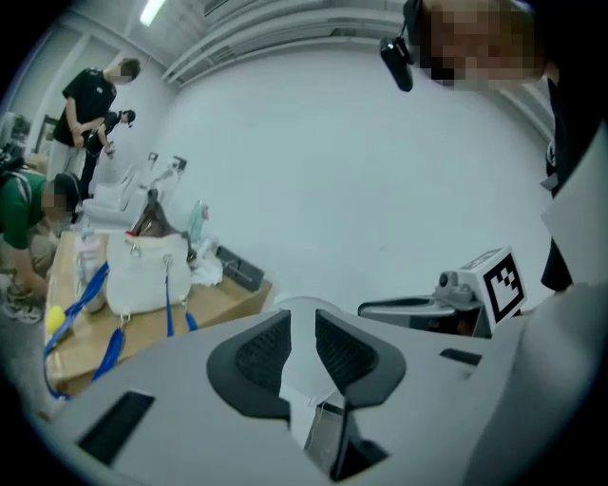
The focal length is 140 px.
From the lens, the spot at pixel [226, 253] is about 67.9 centimetres away.
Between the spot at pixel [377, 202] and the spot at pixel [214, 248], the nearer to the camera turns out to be the spot at pixel [377, 202].
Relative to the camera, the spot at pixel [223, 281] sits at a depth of 59.2 centimetres.
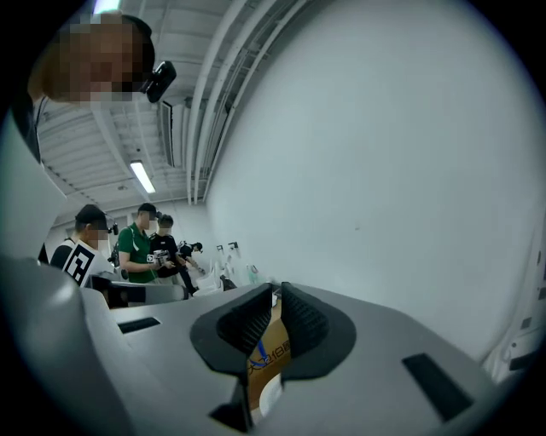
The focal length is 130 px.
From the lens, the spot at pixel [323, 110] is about 53.9 centimetres away.
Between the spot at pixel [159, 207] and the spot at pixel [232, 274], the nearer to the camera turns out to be the spot at pixel [232, 274].
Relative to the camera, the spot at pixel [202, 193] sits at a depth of 343.9 centimetres.
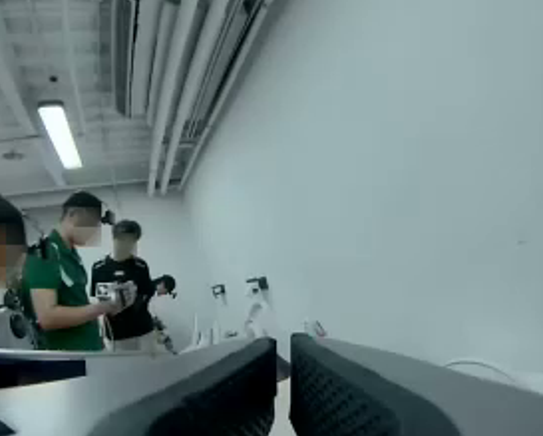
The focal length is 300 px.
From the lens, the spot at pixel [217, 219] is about 301.4 centimetres away.
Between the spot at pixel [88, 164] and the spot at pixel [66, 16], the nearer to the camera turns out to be the spot at pixel [66, 16].
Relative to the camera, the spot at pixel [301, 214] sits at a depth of 164.8 centimetres.
